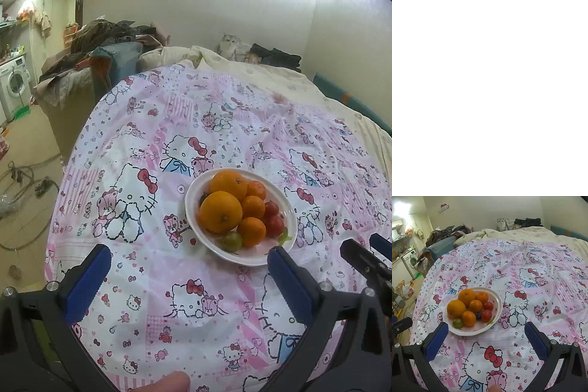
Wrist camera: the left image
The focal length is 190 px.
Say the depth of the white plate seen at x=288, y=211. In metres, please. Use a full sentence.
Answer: The white plate seen at x=288, y=211 sits 0.310 m from the camera.
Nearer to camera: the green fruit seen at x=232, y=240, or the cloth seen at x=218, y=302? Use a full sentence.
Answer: Comparing the green fruit seen at x=232, y=240 with the cloth seen at x=218, y=302, the nearer to the camera is the cloth.
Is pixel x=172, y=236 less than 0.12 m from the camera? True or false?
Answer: false
